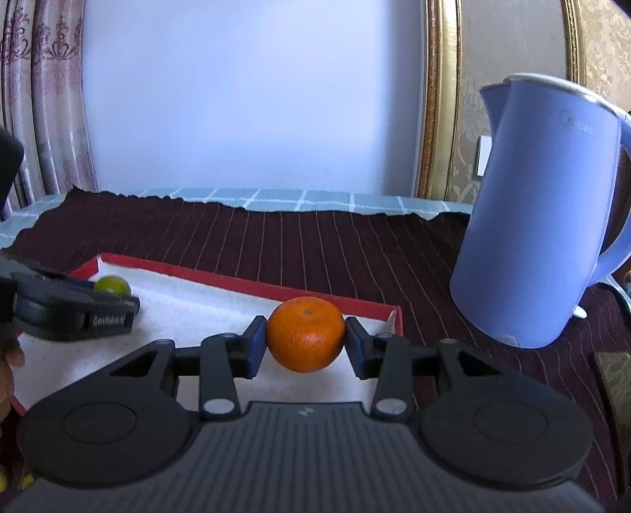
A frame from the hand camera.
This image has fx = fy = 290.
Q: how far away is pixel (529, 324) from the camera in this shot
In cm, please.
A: 19.3cm
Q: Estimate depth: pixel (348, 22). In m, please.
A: 0.538m
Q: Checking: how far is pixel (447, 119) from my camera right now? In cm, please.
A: 50.5cm
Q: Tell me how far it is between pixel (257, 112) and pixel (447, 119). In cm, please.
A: 47.7cm
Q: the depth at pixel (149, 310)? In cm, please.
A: 24.4cm
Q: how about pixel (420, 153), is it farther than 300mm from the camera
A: yes
